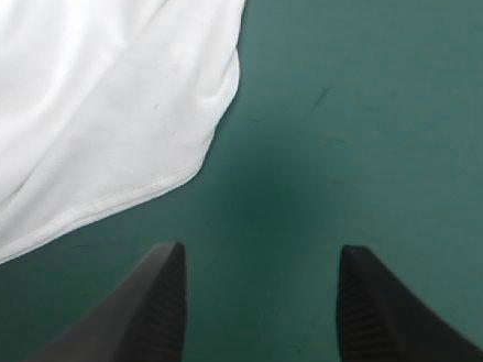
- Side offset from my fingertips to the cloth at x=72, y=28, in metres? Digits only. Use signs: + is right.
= -0.090
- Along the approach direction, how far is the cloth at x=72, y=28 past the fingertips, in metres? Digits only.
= 0.163
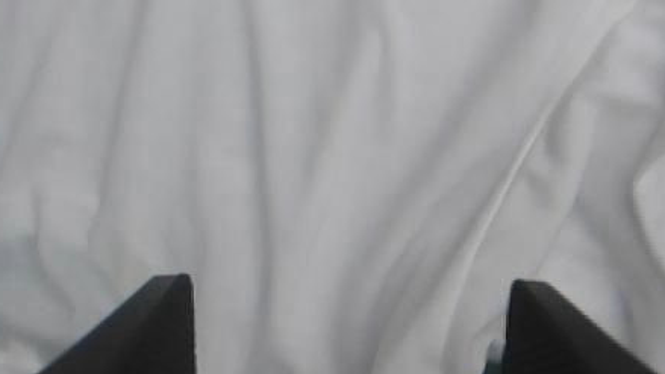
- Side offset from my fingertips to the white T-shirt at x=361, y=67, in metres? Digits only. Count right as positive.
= +0.006
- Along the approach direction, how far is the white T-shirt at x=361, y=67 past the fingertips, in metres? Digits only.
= 0.192
